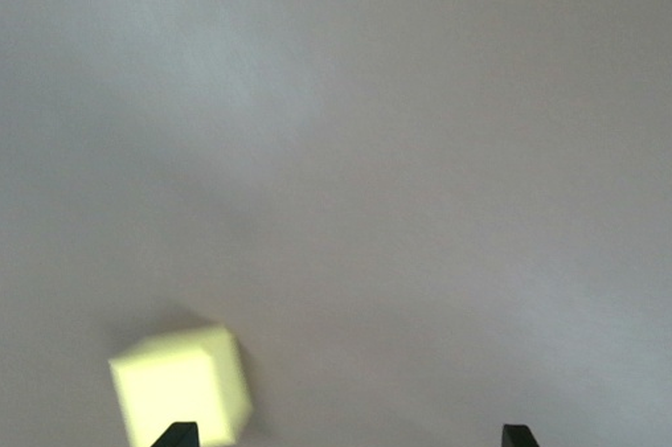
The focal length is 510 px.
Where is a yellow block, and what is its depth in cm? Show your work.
Pixel: (179, 389)
Edge pixels: (120, 409), (245, 377)
Size in pixels = √((245 - 120)² + (409 - 377)²) = 129 px
True size ≈ 9.0 cm
Depth = focal length × true size / size in pixels = 510 × 9.0 / 129 = 35.6 cm
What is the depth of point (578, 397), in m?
0.41
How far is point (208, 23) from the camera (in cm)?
36.2
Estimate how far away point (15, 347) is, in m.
0.38
